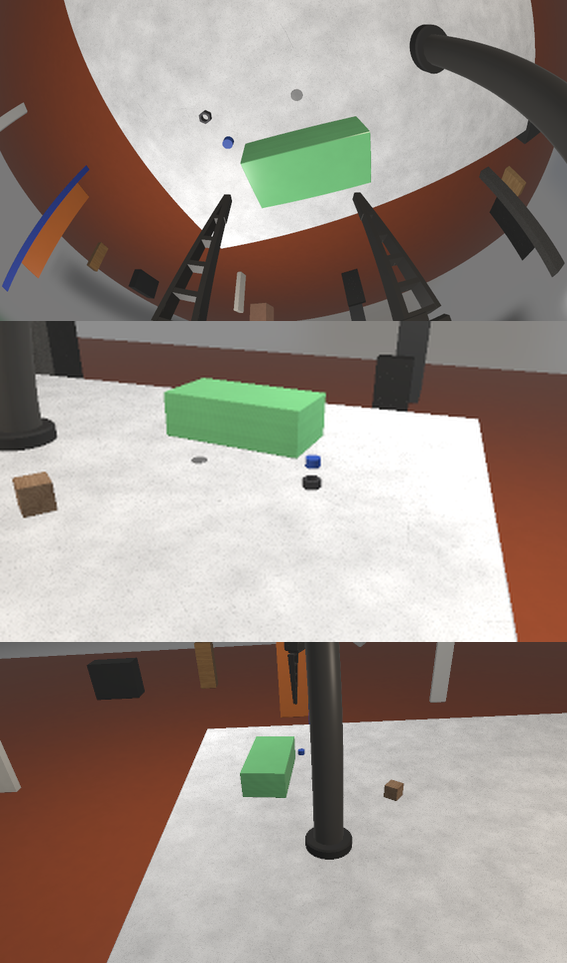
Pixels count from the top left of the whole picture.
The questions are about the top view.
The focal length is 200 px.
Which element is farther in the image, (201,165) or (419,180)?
(419,180)

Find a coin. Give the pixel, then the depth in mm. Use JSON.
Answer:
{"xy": [296, 95], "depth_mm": 310}

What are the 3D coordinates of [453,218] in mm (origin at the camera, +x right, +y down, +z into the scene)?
(1927, 655, 1668)

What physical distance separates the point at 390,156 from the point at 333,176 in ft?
0.51

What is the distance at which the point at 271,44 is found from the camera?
0.872ft

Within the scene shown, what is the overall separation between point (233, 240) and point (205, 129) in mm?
328

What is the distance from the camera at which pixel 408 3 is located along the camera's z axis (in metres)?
0.22

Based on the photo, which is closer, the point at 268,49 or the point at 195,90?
the point at 268,49

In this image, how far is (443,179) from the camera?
4.307 feet

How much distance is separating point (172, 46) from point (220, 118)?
15.0 centimetres

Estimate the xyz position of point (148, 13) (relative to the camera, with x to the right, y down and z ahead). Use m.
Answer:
(-0.217, -0.236, 0.215)

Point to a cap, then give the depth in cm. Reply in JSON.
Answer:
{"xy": [227, 142], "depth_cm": 34.1}

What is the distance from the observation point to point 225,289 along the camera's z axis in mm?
2232

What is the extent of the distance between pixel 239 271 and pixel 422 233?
201.8cm

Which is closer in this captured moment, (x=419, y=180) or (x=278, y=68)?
(x=278, y=68)

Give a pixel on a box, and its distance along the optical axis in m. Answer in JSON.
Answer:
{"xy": [308, 162], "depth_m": 0.306}

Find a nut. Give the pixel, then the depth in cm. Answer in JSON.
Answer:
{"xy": [203, 119], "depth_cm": 32.3}

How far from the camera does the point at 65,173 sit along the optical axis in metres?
1.15

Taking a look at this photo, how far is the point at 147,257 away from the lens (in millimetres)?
1831

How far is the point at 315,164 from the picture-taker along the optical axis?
31.0 centimetres

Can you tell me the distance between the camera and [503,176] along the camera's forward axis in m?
1.36
